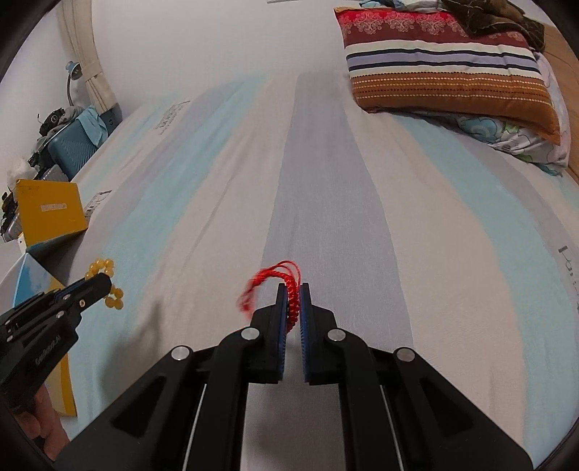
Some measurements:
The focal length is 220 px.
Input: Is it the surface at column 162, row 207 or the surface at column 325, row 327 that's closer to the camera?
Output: the surface at column 325, row 327
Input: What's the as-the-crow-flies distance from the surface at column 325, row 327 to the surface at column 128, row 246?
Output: 34.5 cm
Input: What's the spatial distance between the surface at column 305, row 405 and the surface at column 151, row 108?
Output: 126.1 cm
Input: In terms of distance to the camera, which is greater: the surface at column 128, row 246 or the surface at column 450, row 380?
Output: the surface at column 128, row 246
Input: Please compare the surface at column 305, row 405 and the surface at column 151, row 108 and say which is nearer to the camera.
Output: the surface at column 305, row 405
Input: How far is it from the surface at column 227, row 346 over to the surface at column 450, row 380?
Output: 19.9 cm
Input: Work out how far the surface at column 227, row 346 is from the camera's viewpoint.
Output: 7.1 cm
